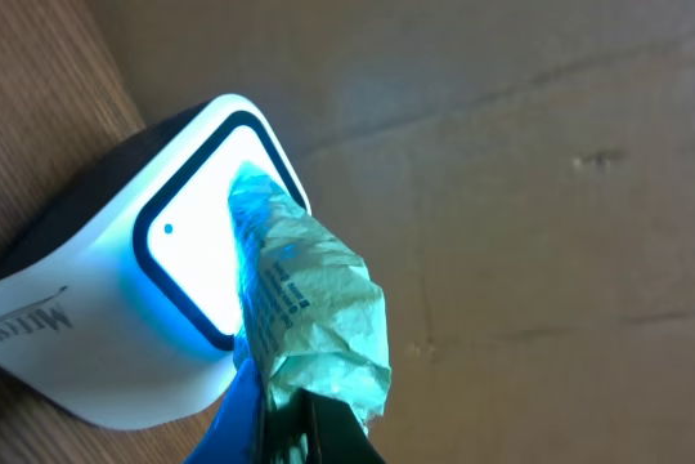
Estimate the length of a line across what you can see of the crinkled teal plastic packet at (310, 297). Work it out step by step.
Real span ~ 3.4 cm
Edge pixels: (242, 300), (382, 294)
Apparent span = sqrt((382 - 242)**2 + (300 - 294)**2) = 140 px
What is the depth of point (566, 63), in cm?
18.9
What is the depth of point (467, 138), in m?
0.214
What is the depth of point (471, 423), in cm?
28.9
